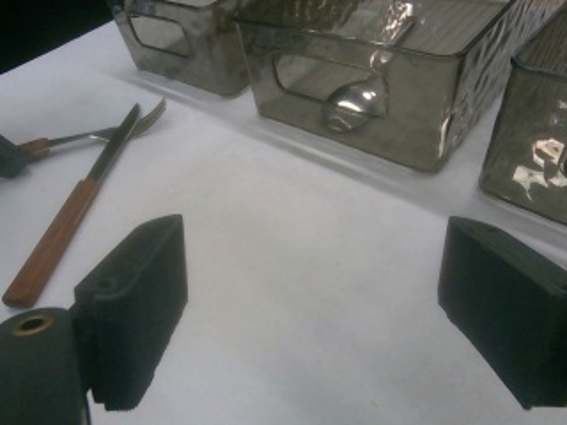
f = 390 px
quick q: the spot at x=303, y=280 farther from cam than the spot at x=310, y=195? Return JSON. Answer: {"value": false}
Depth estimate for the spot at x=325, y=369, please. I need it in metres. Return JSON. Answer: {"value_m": 0.170}
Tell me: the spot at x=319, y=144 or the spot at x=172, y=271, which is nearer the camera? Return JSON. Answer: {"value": "spot at x=172, y=271"}
